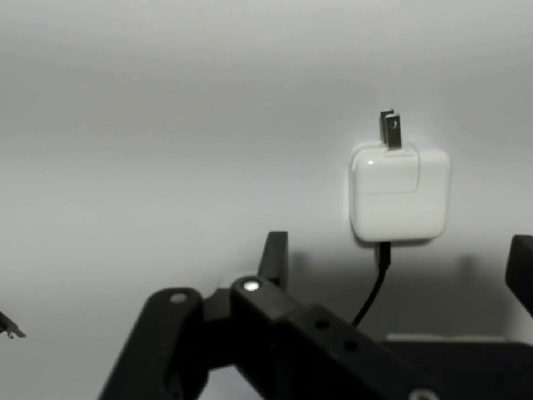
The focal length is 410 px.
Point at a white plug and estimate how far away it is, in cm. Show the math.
Location: (399, 174)
Opposite edges: (400, 121), (400, 240)
Size in pixels = 240 − 121 = 119 px
Real size ≈ 6.1 cm
Distance from the camera = focal length × real size ÷ size in pixels = 410 × 6.1 ÷ 119 = 21.0 cm
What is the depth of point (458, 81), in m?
0.202
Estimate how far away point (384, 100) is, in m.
0.203
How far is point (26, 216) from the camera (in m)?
0.213
